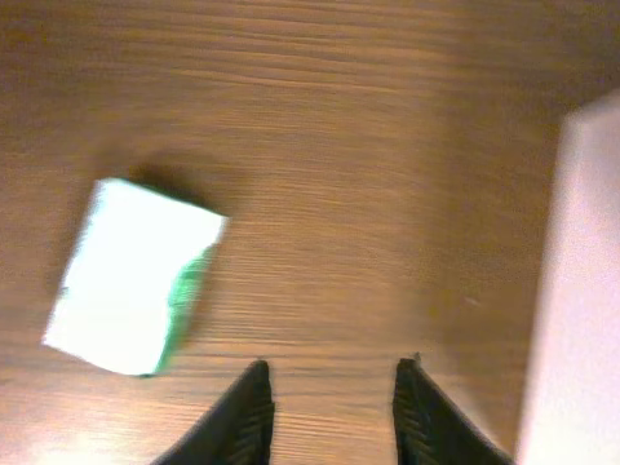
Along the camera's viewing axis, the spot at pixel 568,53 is 21.1 cm out.
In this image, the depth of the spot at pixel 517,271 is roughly 21.5 cm.
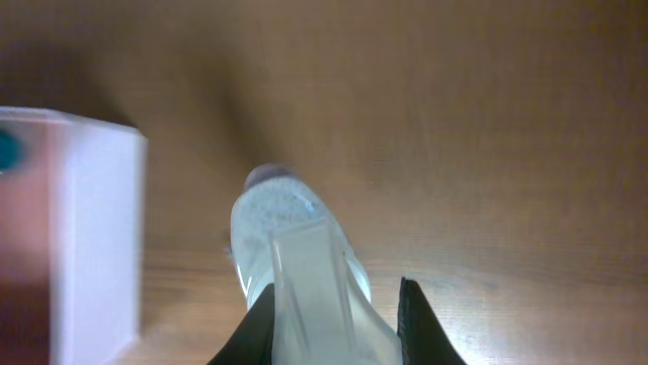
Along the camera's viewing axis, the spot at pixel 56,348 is 30.0 cm out.
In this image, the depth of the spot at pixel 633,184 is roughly 30.1 cm.
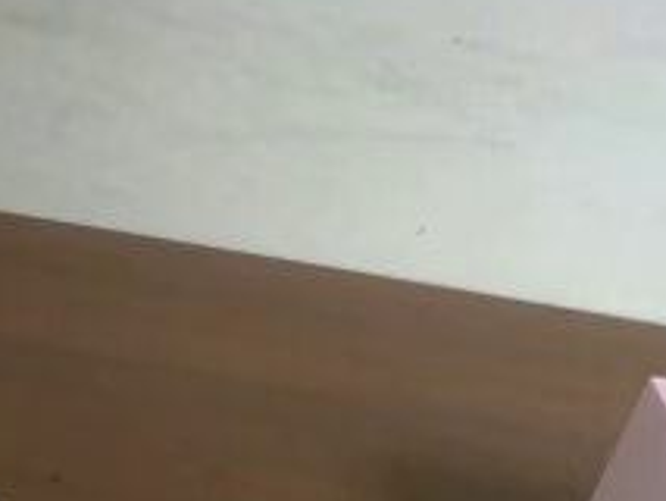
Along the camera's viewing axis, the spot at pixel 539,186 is 63.5 cm out.
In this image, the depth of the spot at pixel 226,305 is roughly 56.1 cm.
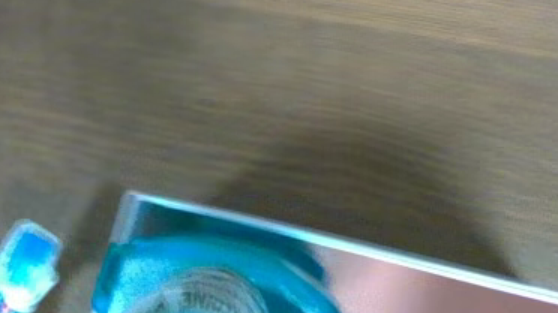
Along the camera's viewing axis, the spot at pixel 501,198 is 26.5 cm out.
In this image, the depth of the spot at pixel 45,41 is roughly 30.7 cm.
